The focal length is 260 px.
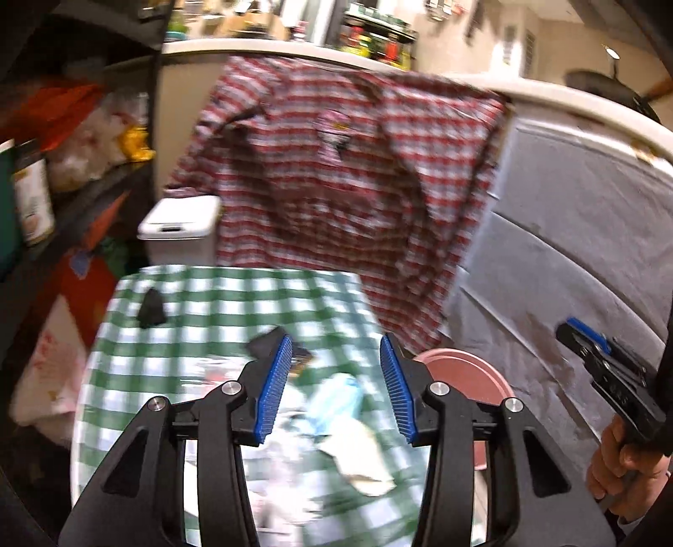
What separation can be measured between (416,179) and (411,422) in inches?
22.26

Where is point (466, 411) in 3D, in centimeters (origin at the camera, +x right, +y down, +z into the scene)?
(3.8, 4.0, 6.1)

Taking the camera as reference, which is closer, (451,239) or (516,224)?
(516,224)

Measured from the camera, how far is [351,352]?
375 mm

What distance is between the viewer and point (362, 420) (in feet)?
0.934

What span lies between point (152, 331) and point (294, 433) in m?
0.259

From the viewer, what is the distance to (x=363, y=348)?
0.386 m

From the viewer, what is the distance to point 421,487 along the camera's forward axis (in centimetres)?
21.2

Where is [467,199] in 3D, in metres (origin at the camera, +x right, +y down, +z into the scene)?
(0.314, -0.180, 0.547)

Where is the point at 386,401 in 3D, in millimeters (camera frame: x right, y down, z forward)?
(67, 171, 313)

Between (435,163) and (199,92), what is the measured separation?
65.7 cm

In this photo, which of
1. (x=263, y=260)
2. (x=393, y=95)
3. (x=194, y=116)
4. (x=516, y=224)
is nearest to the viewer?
(x=516, y=224)

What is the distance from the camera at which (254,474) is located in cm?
20.2

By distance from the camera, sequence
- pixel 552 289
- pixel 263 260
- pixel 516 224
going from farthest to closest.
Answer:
pixel 263 260
pixel 516 224
pixel 552 289

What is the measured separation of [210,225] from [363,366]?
1.576ft

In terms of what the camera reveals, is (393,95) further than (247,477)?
Yes

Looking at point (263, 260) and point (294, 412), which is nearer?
point (294, 412)

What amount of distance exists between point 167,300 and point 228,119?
0.484 m

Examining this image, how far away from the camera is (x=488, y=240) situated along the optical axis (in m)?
0.493

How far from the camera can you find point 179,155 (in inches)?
23.59

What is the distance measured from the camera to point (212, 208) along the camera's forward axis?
0.631 metres

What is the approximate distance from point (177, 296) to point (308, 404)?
0.292 meters

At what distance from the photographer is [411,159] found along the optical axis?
0.520 m
